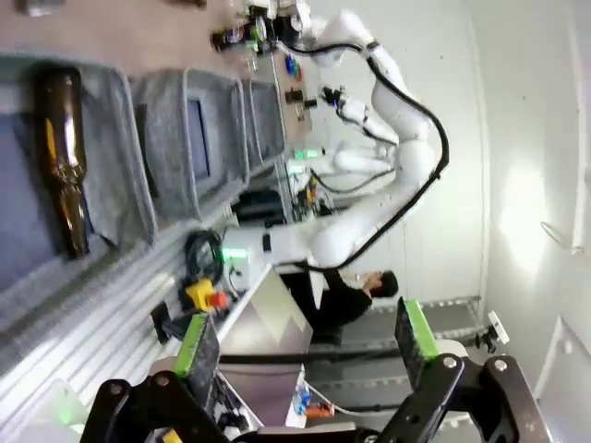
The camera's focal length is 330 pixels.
**Question:** point (x=503, y=76) further from lens than point (x=82, y=405)
True or false?
**Answer:** true

**Question:** Let me check the distance from point (x=82, y=405) to point (x=428, y=401). Use mm. Number only.
**Answer:** 548

**Question:** In the actual world, point (x=145, y=204) is how far from point (x=205, y=126) (mm)? Number only.
**Answer:** 334

**Question:** is point (x=441, y=318) more distant from the lens than point (x=145, y=204)
True or false?
**Answer:** true

**Question:** Would you say point (x=205, y=126) is behind point (x=464, y=83), depth-wise, from the camera's view? True or false?
**Answer:** false

**Question:** How far is point (x=428, y=401) from me, looking through this camera (mm)? Number only.
**Answer:** 78

**Question:** Estimate the real-world distance between point (x=464, y=83) and point (x=503, y=76). Use mm. Number only.
**Answer:** 620

